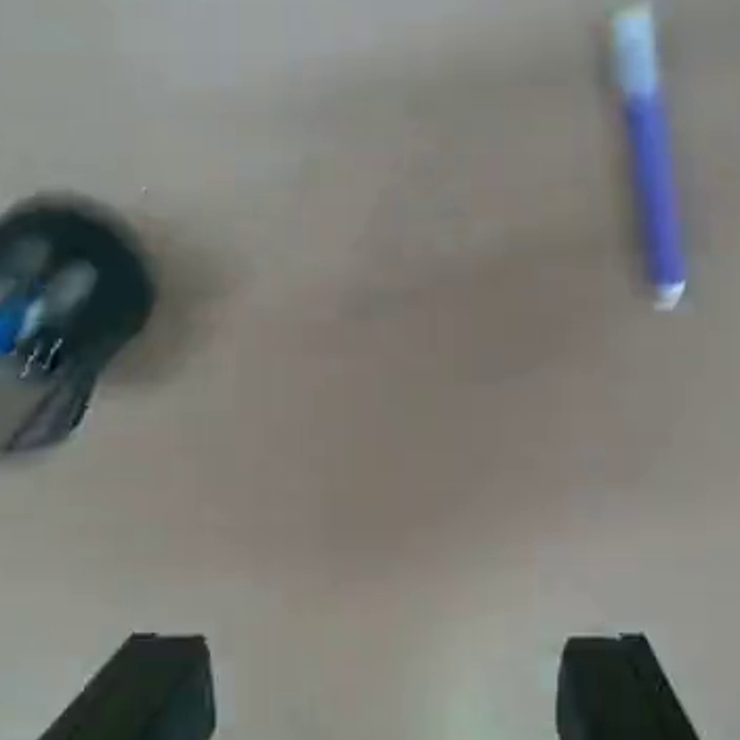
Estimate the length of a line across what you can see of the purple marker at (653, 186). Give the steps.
True size ≈ 14.2 cm
Edges: (630, 8), (669, 310)
Size in pixels = √((669 - 630)² + (310 - 8)²) = 305 px
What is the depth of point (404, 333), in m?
0.42
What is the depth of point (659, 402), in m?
0.44
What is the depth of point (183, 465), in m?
0.46
